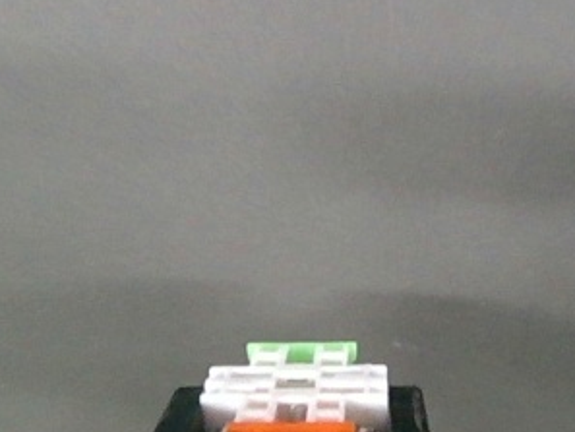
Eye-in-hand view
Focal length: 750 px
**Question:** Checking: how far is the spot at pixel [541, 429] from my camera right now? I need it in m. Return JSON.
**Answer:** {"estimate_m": 0.240}

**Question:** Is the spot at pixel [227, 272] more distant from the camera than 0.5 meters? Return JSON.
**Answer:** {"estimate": false}

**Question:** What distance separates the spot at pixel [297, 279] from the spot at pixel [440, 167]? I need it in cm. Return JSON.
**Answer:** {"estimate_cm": 5.6}

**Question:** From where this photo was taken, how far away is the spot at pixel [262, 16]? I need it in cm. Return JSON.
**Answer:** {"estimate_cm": 20.2}

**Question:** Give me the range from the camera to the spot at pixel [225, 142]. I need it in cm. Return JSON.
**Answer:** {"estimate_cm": 21.7}

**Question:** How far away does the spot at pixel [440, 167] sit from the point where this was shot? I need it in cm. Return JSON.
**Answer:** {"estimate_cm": 21.2}

